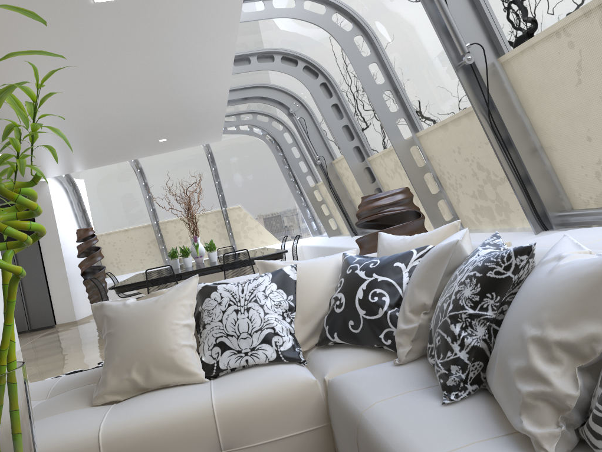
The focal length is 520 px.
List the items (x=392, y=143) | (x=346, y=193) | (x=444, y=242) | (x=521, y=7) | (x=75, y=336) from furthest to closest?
(x=75, y=336) > (x=346, y=193) > (x=392, y=143) > (x=521, y=7) > (x=444, y=242)

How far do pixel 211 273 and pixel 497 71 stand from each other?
4856 millimetres

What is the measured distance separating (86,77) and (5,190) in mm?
4526

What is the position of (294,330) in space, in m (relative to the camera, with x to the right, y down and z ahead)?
(-0.03, 0.52, 2.60)

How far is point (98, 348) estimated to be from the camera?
22.8 ft

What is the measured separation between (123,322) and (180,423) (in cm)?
66

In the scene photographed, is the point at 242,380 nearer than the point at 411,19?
Yes

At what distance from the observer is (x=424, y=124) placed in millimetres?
4922

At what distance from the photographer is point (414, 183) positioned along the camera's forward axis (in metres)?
5.06

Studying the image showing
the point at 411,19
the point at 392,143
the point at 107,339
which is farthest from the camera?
the point at 392,143

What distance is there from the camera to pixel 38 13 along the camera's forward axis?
143 inches

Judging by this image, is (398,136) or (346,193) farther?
(346,193)

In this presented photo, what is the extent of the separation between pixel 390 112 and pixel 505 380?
3.95 m

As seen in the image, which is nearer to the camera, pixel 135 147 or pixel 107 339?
pixel 107 339

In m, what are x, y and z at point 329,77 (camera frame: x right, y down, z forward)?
(0.35, -1.83, 6.47)

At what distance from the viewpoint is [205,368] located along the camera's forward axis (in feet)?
8.29

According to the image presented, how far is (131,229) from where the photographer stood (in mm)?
11553

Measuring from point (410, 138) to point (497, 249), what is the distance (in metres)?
3.37

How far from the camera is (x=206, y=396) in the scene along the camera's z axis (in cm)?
224

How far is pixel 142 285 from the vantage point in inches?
279

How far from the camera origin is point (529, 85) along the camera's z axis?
3.30 m

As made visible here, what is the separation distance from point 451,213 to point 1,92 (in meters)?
4.53

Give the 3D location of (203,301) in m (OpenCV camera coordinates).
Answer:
(-0.50, 0.39, 2.70)
